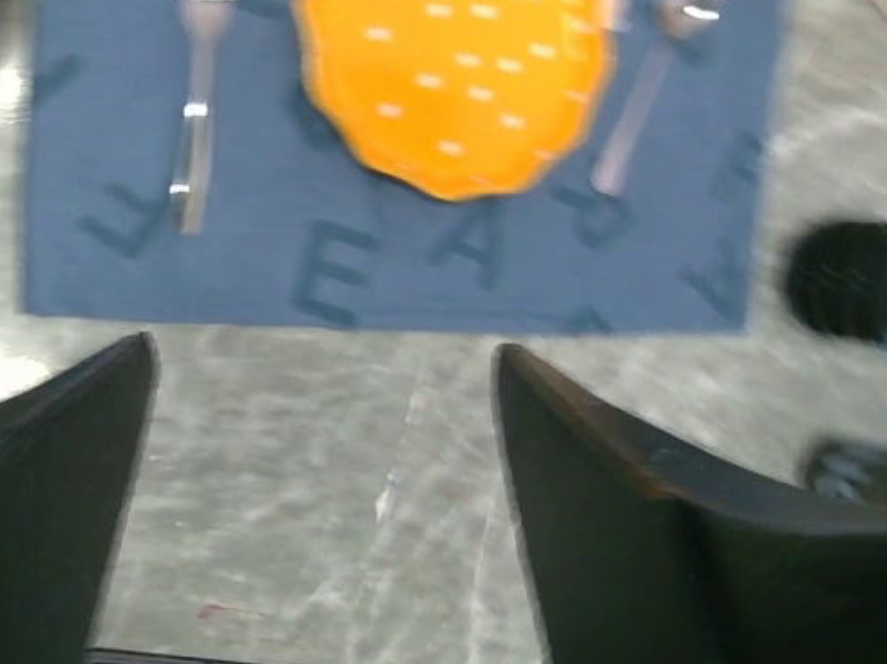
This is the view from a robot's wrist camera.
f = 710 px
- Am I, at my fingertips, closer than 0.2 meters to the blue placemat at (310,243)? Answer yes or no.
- no
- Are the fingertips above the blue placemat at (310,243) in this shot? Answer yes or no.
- no
